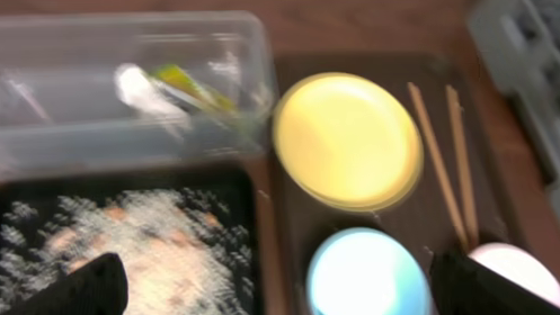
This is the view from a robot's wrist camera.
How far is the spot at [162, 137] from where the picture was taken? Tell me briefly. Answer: Estimated at 38 centimetres.
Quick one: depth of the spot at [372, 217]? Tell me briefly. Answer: Looks like 44 centimetres.
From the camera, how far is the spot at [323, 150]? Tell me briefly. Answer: Around 46 centimetres.
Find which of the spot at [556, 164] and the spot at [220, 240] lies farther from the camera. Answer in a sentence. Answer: It's the spot at [556, 164].
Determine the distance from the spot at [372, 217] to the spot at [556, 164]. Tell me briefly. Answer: ~26 centimetres
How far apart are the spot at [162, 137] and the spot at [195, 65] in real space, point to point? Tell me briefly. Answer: Best guess: 13 centimetres.
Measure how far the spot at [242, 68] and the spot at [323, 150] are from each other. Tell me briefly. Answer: Just about 14 centimetres.
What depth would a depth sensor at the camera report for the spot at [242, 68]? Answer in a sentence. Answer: I'd say 45 centimetres.
